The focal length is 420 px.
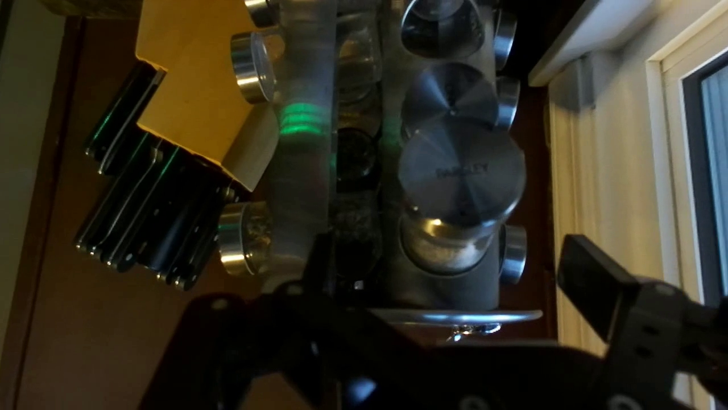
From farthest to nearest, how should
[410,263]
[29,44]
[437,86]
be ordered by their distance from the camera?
[29,44] → [410,263] → [437,86]

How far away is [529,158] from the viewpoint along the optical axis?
1.574ft

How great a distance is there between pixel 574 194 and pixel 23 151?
61.3 cm

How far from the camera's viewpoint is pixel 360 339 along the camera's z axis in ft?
0.292

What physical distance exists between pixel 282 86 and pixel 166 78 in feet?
0.682

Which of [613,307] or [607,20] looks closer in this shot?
[613,307]

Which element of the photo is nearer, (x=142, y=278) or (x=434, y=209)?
(x=434, y=209)

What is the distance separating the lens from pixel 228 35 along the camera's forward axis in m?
0.399

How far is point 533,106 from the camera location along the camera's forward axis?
496 mm

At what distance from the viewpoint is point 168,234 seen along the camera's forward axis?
370 mm

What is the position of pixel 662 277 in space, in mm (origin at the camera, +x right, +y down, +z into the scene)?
(227, 54, 321)

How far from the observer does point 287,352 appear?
11.6 centimetres

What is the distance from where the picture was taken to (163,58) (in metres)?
0.395

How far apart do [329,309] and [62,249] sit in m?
0.500

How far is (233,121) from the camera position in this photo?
38.1 centimetres

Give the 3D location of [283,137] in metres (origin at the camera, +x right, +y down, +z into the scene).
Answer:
(-0.047, -0.039, 0.234)

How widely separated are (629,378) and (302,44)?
22.8 centimetres
